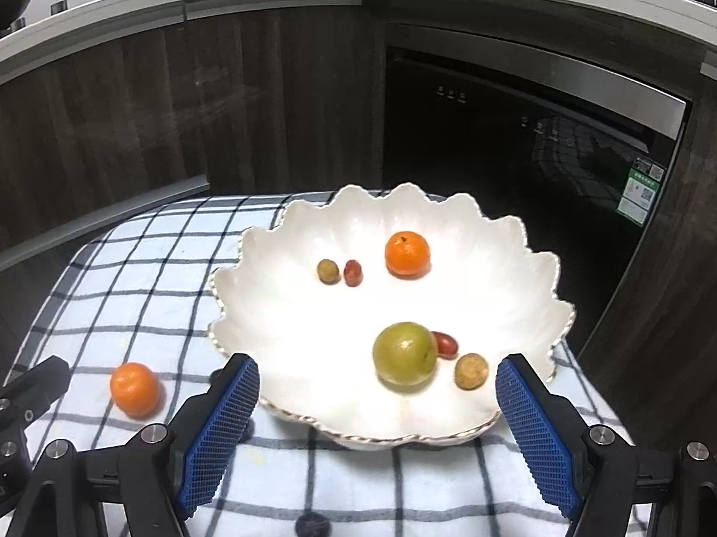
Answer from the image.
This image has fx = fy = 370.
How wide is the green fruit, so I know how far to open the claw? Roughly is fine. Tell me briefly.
Roughly 0.05 m.
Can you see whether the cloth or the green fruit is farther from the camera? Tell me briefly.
Looks like the green fruit.
